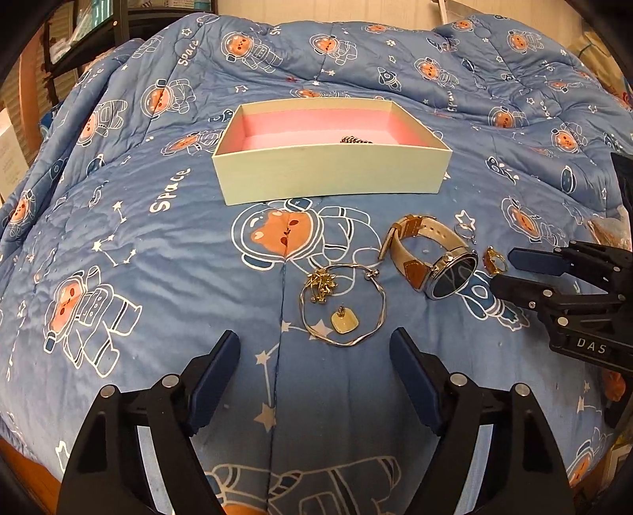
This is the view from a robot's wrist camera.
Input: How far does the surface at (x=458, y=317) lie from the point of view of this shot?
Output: 12.6 cm
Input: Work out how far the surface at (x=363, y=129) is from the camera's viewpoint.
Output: 28.9 cm
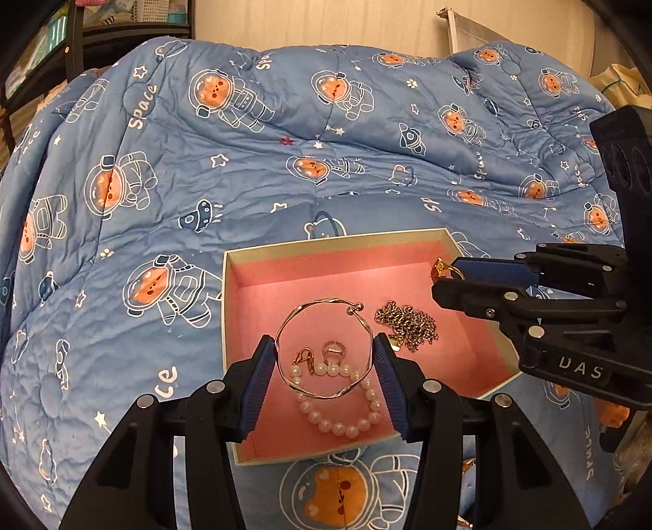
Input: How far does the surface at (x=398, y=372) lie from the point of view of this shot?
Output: 8.8 cm
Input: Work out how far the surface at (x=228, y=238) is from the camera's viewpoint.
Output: 25.4 cm
